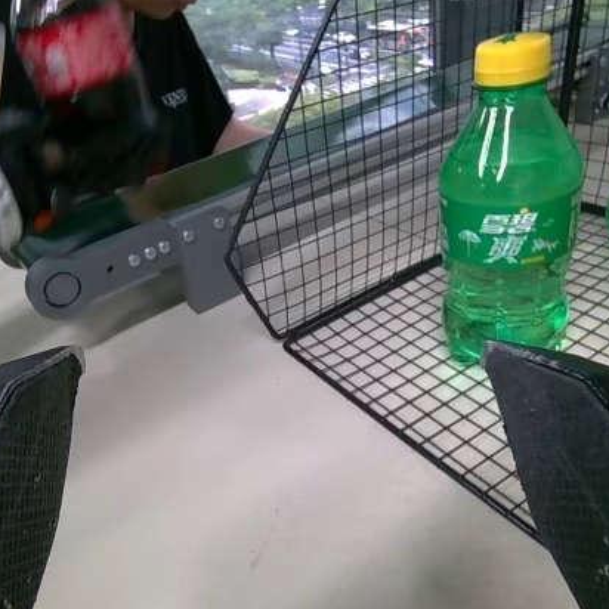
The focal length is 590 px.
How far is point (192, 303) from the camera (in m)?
0.390
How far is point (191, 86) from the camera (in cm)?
89.4
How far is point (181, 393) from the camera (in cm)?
32.6
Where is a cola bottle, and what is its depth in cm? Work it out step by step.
Pixel: (71, 28)
Opposite edges: (36, 89), (137, 61)
Span in pixels = sqrt((137 - 36)^2 + (89 - 61)^2) = 105 px
Physical span: about 5.8 cm
Distance from the camera = focal length * physical span / span in pixels = 590 * 5.8 / 105 = 32.6 cm
